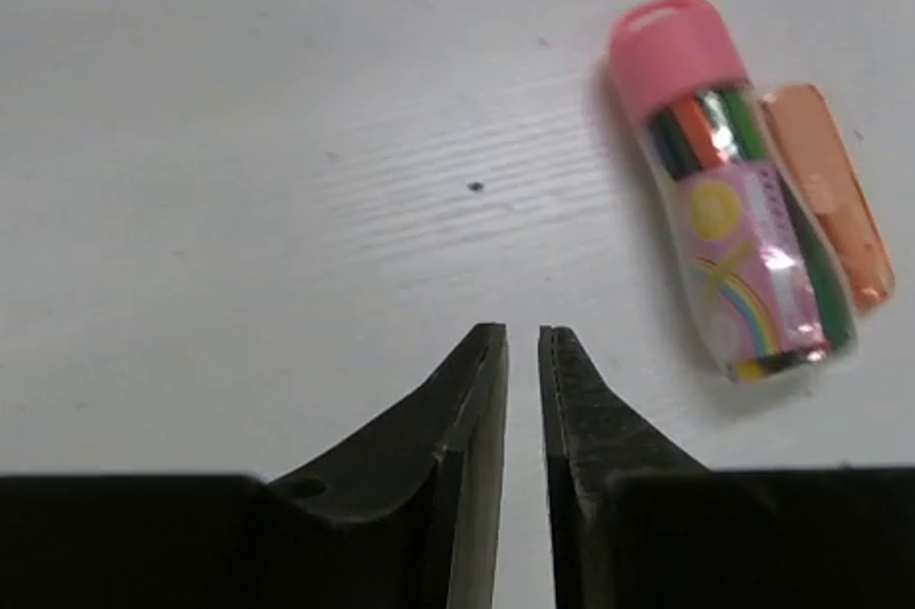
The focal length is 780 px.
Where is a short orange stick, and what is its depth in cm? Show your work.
Position in the image: (834, 193)
Edges: (784, 88), (881, 305)
Size in pixels = sqrt((881 - 784)**2 + (305 - 88)**2) = 238 px
Real size ~ 8.5 cm
Distance = focal length * real size / size in pixels = 780 * 8.5 / 238 = 27.9 cm
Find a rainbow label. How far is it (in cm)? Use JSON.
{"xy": [735, 215], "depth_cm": 23.8}
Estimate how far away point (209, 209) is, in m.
0.262
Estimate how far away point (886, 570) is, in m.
0.032
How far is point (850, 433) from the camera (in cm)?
27.1
